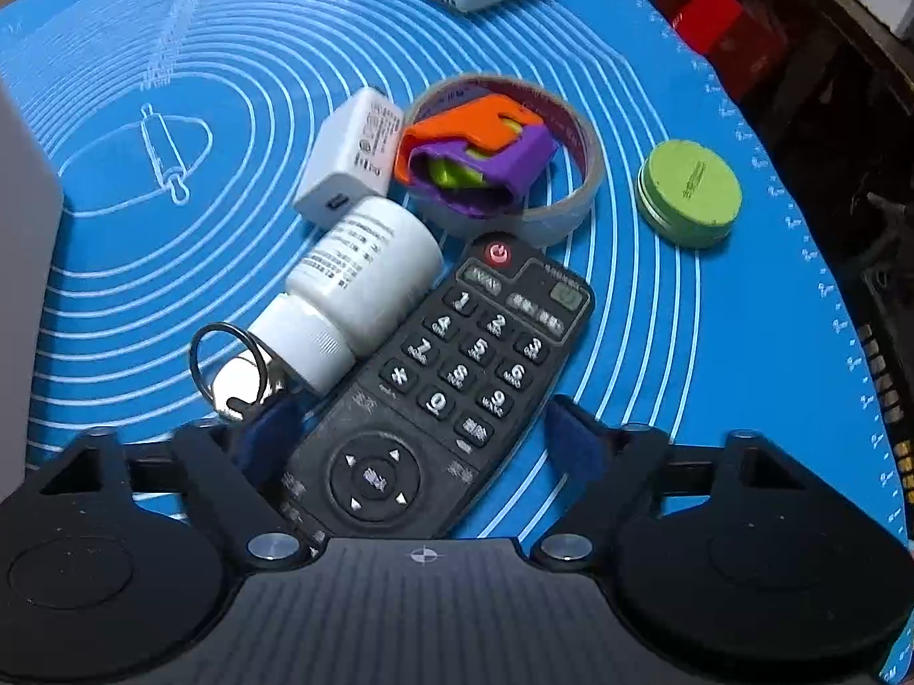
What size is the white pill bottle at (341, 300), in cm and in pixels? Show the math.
Physical size ≈ 6.2 cm
Edges: (281, 362), (419, 221)
Apparent size = sqrt((419 - 281)^2 + (362 - 221)^2) = 197 px
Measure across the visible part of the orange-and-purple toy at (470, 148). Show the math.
Physical size ≈ 4.6 cm
Edges: (421, 121), (532, 183)
Apparent size = sqrt((532 - 421)^2 + (183 - 121)^2) = 127 px
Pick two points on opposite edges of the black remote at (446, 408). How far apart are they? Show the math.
Physical size ≈ 5.2 cm
Edges: (375, 353), (509, 457)
Apparent size = sqrt((509 - 375)^2 + (457 - 353)^2) = 170 px
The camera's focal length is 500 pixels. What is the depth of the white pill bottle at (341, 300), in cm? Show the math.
Depth = focal length * physical size / apparent size = 500 * 6.2 / 197 = 15.7 cm
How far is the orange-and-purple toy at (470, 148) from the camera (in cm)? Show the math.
Depth = focal length * physical size / apparent size = 500 * 4.6 / 127 = 18.1 cm
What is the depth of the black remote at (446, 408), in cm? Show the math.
Depth = focal length * physical size / apparent size = 500 * 5.2 / 170 = 15.3 cm
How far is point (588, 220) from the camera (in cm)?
20.2
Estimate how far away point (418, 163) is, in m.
0.172
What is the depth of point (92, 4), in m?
0.313
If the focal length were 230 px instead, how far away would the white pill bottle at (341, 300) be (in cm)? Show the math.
Depth = focal length * physical size / apparent size = 230 * 6.2 / 197 = 7.2 cm
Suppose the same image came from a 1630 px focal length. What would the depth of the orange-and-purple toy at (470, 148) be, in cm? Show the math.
Depth = focal length * physical size / apparent size = 1630 * 4.6 / 127 = 59.0 cm
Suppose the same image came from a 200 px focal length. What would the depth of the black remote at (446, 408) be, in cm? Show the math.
Depth = focal length * physical size / apparent size = 200 * 5.2 / 170 = 6.1 cm
